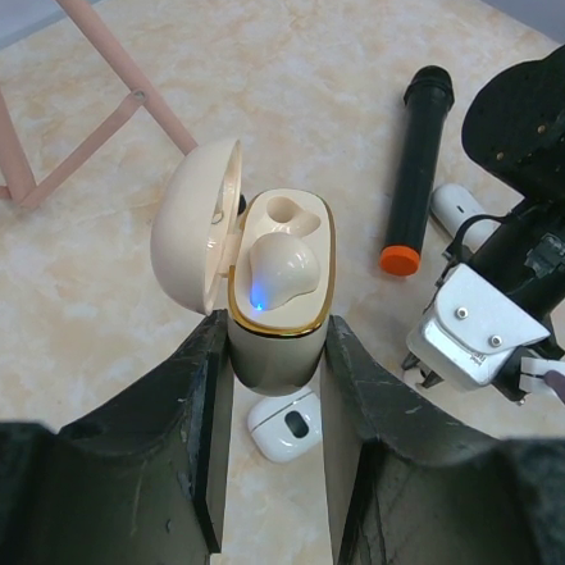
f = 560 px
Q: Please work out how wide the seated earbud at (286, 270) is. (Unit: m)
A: 0.014 m
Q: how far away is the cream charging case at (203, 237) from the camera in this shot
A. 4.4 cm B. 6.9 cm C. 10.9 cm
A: C
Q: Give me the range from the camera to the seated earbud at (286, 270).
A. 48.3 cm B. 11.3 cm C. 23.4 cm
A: B
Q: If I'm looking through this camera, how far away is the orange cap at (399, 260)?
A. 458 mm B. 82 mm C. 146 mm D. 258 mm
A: A
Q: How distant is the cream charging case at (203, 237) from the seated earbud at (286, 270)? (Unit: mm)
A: 18 mm
